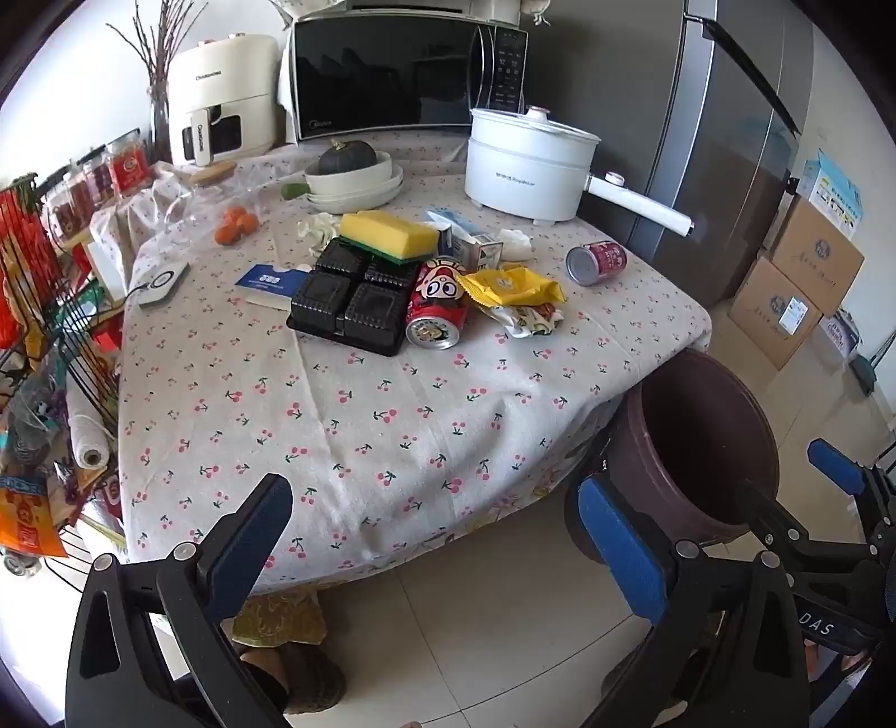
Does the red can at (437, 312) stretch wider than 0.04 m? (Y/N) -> Y
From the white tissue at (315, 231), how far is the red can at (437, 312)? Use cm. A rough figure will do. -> 23 cm
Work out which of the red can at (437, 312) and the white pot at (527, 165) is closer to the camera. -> The red can
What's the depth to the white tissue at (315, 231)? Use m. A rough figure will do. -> 0.39 m
